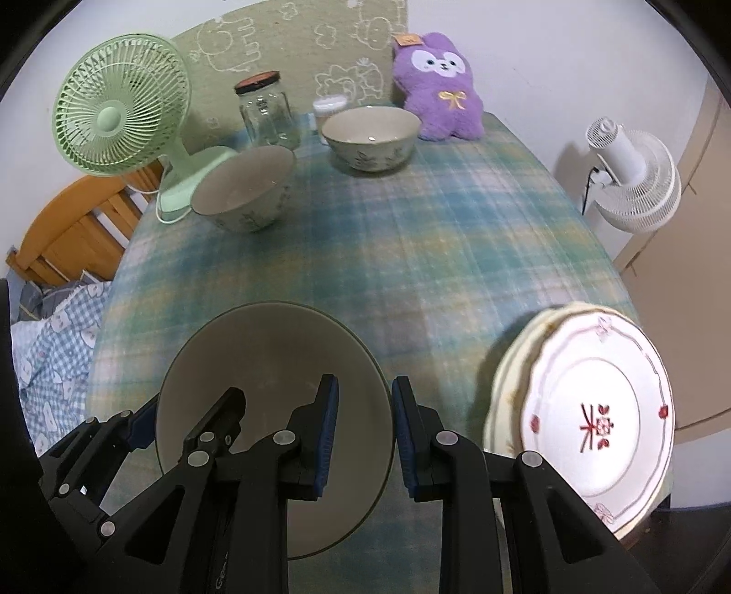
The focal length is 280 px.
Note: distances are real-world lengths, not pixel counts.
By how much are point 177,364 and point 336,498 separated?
108 millimetres

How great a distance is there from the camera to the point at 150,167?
417 millimetres

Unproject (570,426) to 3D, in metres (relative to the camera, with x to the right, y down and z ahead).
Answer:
(0.156, 0.085, 0.157)

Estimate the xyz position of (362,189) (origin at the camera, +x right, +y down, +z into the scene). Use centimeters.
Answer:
(-0.1, -15.4, 32.8)

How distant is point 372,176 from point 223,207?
19.3 cm

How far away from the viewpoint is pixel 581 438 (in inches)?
5.94

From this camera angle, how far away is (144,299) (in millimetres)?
285

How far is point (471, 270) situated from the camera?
10.15 inches

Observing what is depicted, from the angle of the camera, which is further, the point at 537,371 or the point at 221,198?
the point at 221,198

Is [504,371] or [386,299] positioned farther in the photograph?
[386,299]

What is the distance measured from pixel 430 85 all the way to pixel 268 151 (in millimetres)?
266

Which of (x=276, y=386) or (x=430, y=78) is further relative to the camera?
(x=430, y=78)

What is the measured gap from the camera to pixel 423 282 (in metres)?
0.256

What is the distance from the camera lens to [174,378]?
12.5 cm

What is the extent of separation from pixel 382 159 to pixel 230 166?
0.187m

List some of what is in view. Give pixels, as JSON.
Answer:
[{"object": "white fan", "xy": [635, 178]}]

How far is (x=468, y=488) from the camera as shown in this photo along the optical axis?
0.185 ft

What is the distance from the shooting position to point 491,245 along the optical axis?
270mm
